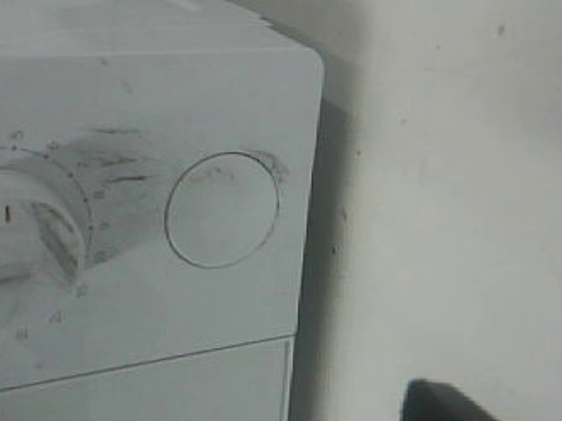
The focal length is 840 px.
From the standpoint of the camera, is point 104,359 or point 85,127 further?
point 104,359

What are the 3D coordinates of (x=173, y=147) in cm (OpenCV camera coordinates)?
(-2.9, -1.7, 22.7)

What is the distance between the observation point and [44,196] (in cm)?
20.0

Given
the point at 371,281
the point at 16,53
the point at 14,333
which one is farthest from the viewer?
the point at 371,281

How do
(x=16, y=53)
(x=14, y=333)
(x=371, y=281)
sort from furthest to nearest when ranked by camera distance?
(x=371, y=281) > (x=14, y=333) > (x=16, y=53)

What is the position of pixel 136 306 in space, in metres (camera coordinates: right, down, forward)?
(-0.042, 0.028, 0.240)

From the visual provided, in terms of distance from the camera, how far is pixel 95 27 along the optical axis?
0.240m

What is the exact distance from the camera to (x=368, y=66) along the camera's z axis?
0.255 m

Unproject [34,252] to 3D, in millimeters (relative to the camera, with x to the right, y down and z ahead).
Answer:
(-60, 10, 200)

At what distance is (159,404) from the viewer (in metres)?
0.257

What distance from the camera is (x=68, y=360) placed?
0.236 m

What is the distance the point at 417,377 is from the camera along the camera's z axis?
0.808ft

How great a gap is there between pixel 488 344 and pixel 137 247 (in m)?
0.095

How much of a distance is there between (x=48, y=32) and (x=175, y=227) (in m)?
0.064

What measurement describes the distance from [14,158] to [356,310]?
12.0 cm

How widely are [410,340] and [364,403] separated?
36 millimetres

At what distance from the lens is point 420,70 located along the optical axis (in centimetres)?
23.4

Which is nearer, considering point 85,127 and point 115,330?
point 85,127

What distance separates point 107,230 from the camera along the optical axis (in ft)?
0.742

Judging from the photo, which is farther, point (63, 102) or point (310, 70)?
point (310, 70)

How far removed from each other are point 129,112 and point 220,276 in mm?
60

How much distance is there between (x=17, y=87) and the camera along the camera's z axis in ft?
0.659

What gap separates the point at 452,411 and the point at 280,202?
145 millimetres
